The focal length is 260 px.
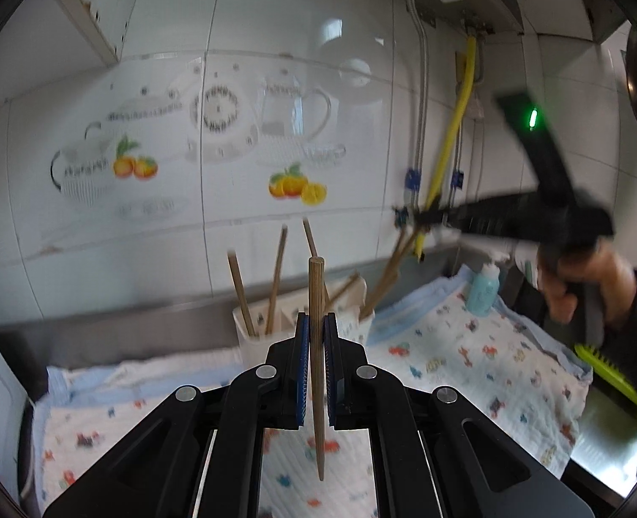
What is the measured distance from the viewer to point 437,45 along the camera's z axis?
1.317 feet

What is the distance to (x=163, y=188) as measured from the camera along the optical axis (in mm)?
295

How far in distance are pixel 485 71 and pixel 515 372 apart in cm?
73.1

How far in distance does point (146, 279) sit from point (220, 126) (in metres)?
0.244

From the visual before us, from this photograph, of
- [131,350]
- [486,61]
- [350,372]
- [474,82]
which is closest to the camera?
[350,372]

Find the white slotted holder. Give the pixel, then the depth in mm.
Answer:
(252,349), 268 mm

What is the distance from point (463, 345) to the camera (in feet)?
1.459

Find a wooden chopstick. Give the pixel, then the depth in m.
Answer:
(316, 361), 0.118 m

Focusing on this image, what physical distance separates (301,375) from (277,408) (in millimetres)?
16

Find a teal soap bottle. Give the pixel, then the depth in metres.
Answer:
[483,289], 0.522 metres

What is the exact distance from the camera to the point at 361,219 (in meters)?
0.481

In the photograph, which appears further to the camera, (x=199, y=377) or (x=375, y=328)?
(x=375, y=328)

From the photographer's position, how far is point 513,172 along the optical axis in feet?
1.600

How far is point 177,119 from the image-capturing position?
26.7cm

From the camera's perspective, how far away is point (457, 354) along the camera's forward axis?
425 millimetres

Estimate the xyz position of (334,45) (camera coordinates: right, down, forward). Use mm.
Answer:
(27, -345, 318)

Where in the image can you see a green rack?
[610,374]

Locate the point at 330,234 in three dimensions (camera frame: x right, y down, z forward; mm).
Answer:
(21, -43, 459)

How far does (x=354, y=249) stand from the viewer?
19.74 inches

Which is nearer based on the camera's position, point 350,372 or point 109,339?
point 350,372

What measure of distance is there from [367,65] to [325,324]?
0.445 meters
